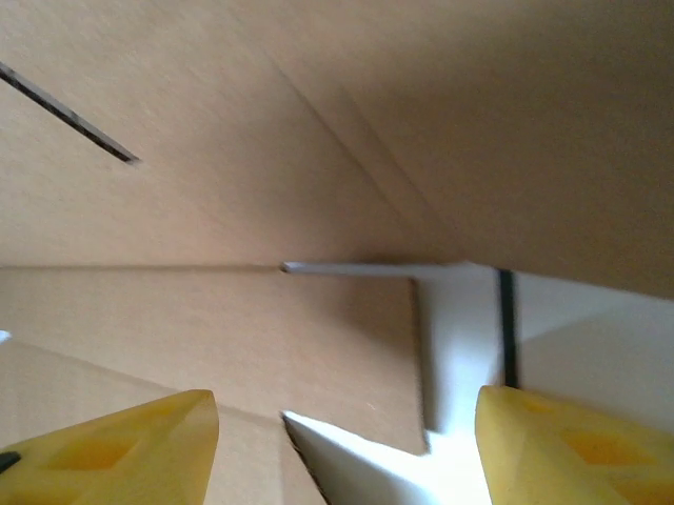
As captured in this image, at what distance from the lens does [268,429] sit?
141 mm

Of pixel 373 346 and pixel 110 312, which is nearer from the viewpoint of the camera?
pixel 373 346

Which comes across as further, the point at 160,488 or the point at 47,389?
the point at 47,389

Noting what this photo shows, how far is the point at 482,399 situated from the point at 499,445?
0.033ft

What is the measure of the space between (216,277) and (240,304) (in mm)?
15

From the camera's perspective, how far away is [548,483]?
6.2cm

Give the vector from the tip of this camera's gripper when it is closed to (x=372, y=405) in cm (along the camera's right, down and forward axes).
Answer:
(0.8, 0.7, 2.2)

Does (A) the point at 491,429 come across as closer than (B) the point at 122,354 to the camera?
Yes

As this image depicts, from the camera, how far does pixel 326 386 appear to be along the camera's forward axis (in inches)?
4.87

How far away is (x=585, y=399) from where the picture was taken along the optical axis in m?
0.083

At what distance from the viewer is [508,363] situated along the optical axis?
9.2 cm

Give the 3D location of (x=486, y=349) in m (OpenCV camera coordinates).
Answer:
(0.034, 0.021, 0.094)

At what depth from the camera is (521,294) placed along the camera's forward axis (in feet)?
0.291

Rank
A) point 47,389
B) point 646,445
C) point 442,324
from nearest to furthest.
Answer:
point 646,445 < point 442,324 < point 47,389

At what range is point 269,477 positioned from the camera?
14.3 centimetres

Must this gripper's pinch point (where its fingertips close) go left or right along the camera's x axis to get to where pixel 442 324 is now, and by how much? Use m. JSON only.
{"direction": "right", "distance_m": 0.023}

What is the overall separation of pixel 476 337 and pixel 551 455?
3.5 centimetres

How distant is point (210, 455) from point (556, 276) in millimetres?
83

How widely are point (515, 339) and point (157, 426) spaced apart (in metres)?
0.074

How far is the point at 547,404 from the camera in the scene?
79 mm

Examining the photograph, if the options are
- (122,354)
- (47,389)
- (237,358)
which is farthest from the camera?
(47,389)

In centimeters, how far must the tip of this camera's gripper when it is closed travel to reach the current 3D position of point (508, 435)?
3.4

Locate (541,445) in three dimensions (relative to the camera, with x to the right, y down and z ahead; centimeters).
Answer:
(3.2, 3.0, 6.5)

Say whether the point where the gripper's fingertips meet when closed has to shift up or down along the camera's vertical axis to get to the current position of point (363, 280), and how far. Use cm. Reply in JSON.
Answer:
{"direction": "up", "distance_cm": 2.8}

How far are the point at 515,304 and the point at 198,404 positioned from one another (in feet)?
0.228

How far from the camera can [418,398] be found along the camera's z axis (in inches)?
4.17

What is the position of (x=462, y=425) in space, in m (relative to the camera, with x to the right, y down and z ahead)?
(0.030, 0.041, 0.099)
